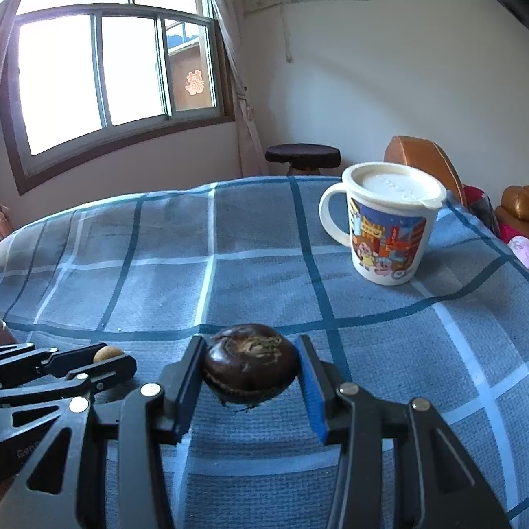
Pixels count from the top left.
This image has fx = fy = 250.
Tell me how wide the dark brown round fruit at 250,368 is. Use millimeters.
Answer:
41 millimeters
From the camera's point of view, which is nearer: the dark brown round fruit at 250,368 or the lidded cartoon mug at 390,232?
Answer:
The dark brown round fruit is closest.
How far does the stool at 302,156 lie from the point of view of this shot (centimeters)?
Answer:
Close to 170.2 centimeters.
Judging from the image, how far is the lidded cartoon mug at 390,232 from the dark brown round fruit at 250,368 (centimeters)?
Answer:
Straight line: 15.6 centimeters.
